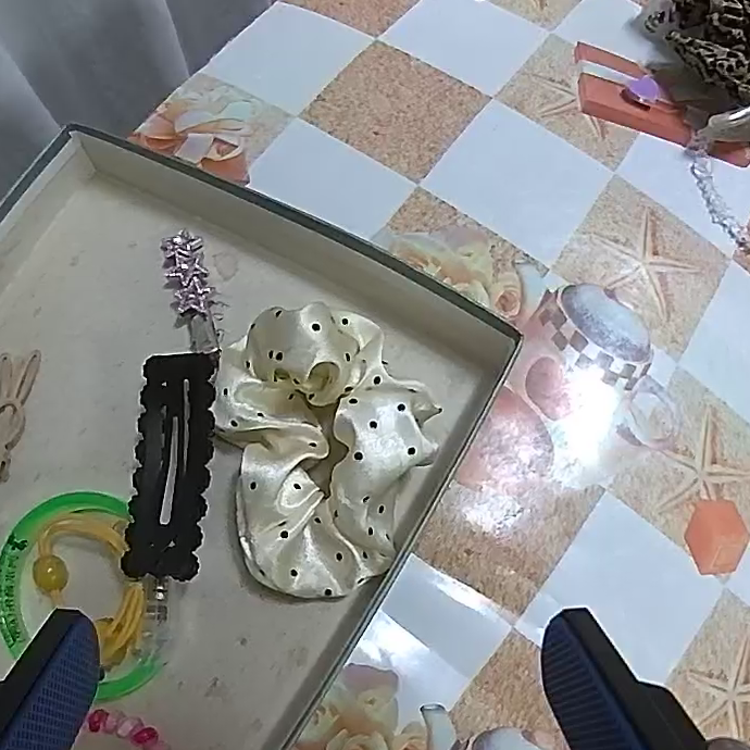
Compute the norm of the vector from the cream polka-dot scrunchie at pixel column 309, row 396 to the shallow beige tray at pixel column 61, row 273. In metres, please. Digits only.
0.136
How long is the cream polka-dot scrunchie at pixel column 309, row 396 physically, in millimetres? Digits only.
94
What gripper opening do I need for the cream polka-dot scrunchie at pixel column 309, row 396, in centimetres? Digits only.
6.0
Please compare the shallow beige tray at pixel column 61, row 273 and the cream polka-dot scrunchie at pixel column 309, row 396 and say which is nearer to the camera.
cream polka-dot scrunchie
